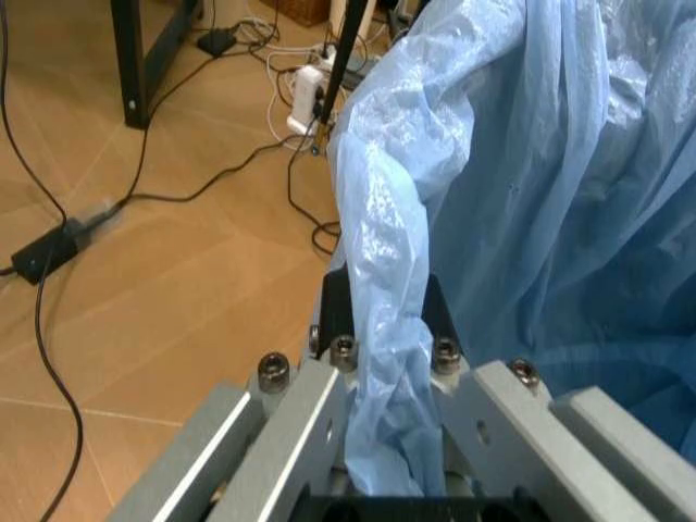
**Question:** Looking from the camera, how much further away is the point at (274, 220) than the point at (154, 387) in millimetres?
**Answer:** 323

**Question:** I want to know how far the point at (25, 287) is from the camera. I need it in millimetres.
**Answer:** 687

**Question:** What is the distance between the camera and the point at (49, 469) in millimetres?
**Answer:** 546

